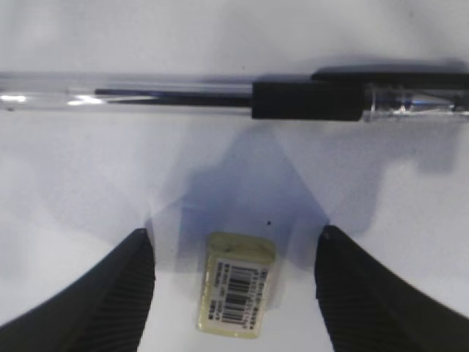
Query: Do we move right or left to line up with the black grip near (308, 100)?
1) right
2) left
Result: 1)
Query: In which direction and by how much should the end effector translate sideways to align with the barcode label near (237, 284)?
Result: Right: 0.001 m
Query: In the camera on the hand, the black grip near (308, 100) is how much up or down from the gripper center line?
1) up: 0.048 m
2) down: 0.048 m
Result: 1)
